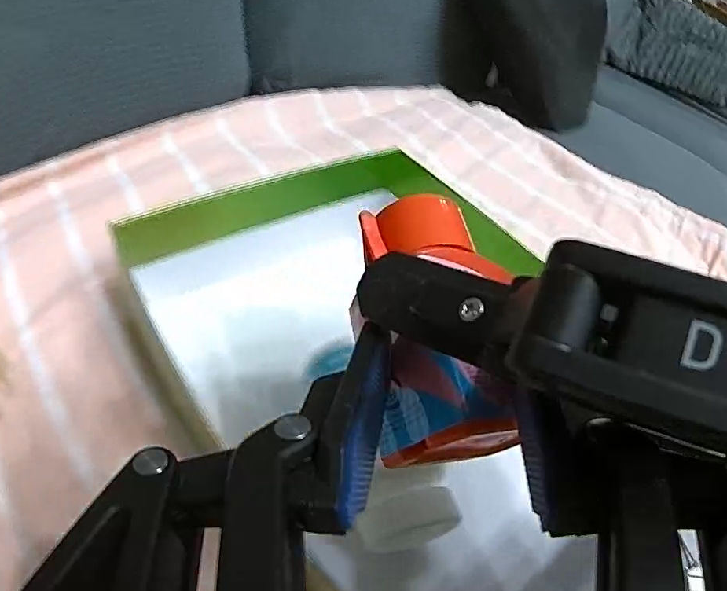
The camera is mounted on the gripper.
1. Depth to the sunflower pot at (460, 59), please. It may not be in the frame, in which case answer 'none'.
none
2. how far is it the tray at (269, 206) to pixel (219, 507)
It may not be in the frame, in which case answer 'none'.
0.219m.
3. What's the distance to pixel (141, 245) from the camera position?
0.230m.
